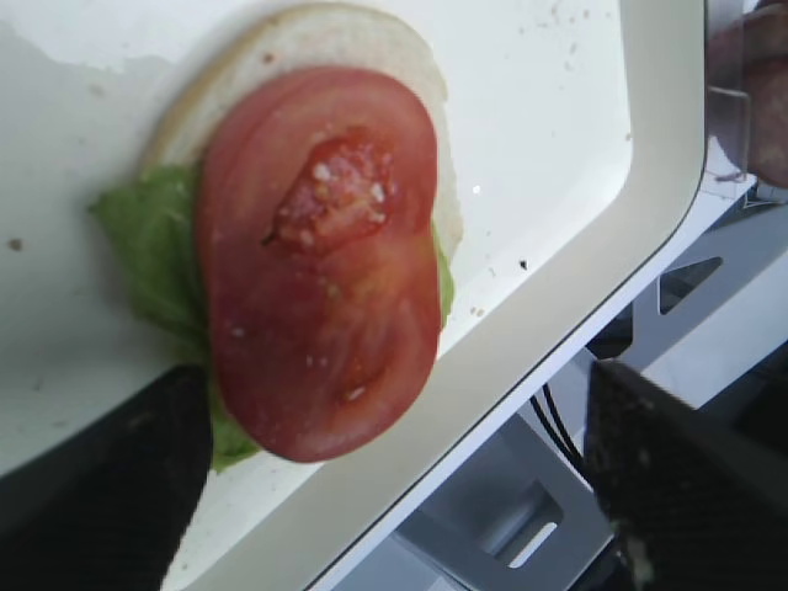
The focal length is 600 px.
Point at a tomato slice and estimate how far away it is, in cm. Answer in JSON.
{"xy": [315, 246], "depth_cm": 12.8}
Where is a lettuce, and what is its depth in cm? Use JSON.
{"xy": [143, 216], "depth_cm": 11.5}
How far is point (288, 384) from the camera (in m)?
0.13
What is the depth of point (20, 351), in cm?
13.1
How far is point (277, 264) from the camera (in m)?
0.12
